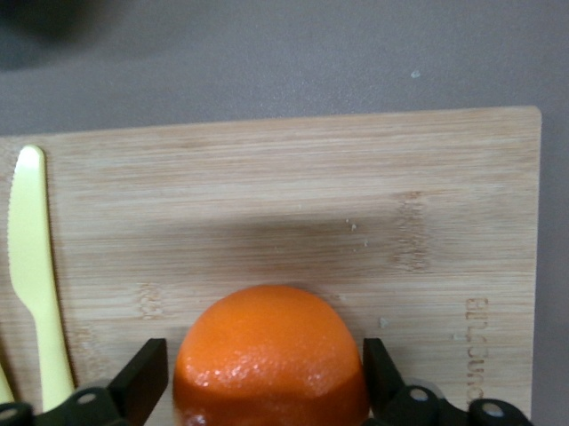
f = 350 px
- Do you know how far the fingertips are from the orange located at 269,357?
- 0.05 m
